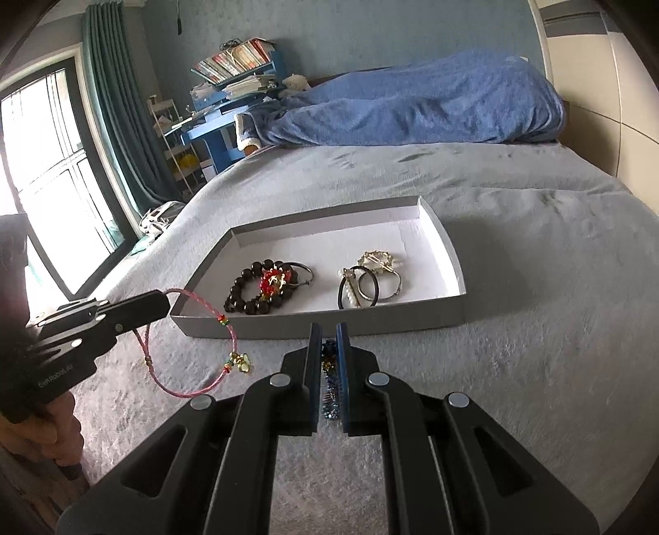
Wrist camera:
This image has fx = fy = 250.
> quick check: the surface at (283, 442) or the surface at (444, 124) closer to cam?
Comparing the surface at (283, 442) with the surface at (444, 124), the nearer to the camera is the surface at (283, 442).
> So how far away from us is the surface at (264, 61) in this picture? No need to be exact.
Along the camera's viewing axis, the surface at (264, 61) is 1231 millimeters out.
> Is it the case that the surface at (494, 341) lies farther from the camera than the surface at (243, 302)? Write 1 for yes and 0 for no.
0
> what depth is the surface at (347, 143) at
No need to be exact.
In camera coordinates, the surface at (347, 143) has a depth of 899 millimeters.
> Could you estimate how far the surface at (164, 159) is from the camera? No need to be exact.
From the viewpoint of this photo, the surface at (164, 159) is 1699 millimeters away.
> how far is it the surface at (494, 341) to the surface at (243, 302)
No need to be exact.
The 3D distance between the surface at (494, 341) and the surface at (243, 302) comes to 249 millimeters.
